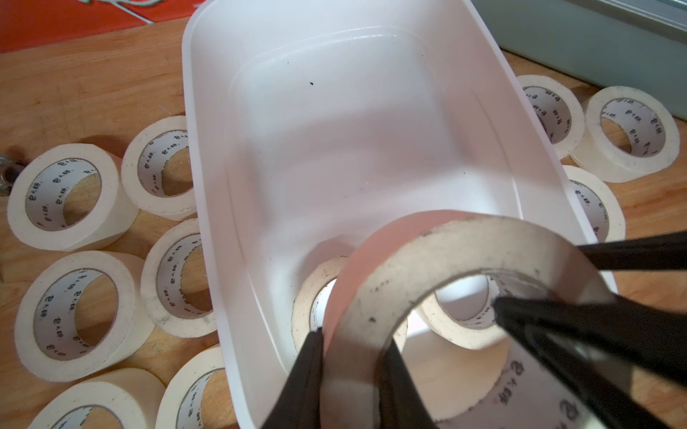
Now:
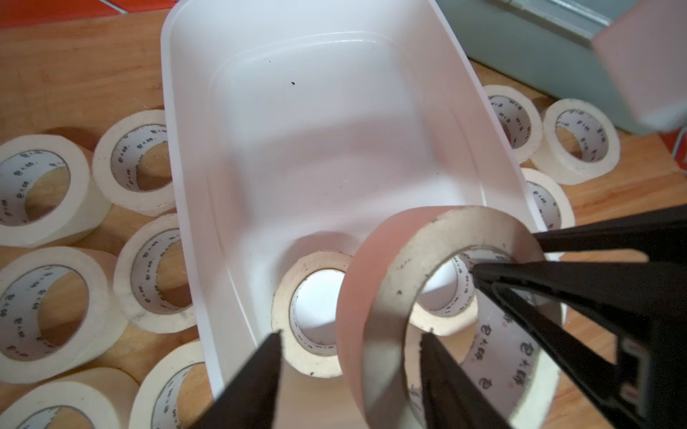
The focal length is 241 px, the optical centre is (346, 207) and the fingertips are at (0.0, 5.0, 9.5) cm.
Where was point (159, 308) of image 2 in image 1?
[182, 312]
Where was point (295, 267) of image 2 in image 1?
[315, 272]
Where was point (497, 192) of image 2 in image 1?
[533, 191]
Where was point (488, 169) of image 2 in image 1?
[522, 164]
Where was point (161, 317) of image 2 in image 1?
[184, 321]
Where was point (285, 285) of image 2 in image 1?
[305, 291]
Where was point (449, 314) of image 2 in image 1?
[480, 326]
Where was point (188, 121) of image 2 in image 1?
[208, 125]
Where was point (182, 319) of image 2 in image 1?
[205, 323]
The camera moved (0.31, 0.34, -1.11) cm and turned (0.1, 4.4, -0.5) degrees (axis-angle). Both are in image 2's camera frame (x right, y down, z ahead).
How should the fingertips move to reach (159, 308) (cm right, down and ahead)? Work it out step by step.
Match in image 1: (182, 312)
Lens distortion: small
Corrected for the turn = (182, 312) rotated by (-0.1, -4.4, 0.5) degrees = (152, 317)
Parallax in y = 317 - 308 = 9 px, too small to triangulate
Depth by eye ≈ 24.6 cm
Right of the camera ≈ -19.2 cm
Down from the camera ≈ 9.6 cm
Offset = (right, down, depth) - fingertips = (-19.2, 9.6, 24.6) - (0.0, 5.0, 9.5) = (-19.2, 4.6, 15.1) cm
Is that point where the fingertips would close? no
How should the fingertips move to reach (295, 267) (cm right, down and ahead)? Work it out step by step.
Match in image 1: (315, 272)
Lens distortion: small
Corrected for the turn = (315, 272) rotated by (-0.1, -4.4, 0.5) degrees = (295, 273)
Parallax in y = 273 - 267 = 6 px, too small to triangulate
Depth by eye ≈ 25.6 cm
Right of the camera ≈ -5.4 cm
Down from the camera ≈ 5.9 cm
Offset = (right, down, depth) - fingertips = (-5.4, 5.9, 25.6) - (0.0, 5.0, 9.5) = (-5.4, 0.9, 16.1) cm
Is that point where the fingertips would close? no
